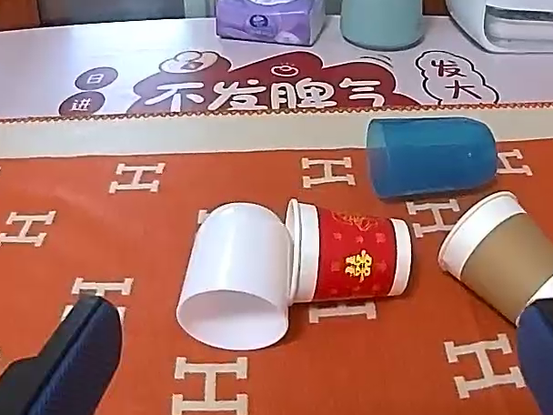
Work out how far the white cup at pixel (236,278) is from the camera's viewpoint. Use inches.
12.5 inches or so.

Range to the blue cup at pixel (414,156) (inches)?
It's about 17.7 inches away.

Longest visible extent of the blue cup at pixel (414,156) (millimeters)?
My estimate is 111 millimeters.

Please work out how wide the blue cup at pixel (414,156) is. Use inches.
Somewhere near 2.5 inches.

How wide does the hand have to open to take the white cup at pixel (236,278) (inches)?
Just about 2.5 inches.

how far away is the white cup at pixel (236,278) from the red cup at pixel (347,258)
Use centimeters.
About 7.1 centimeters apart.

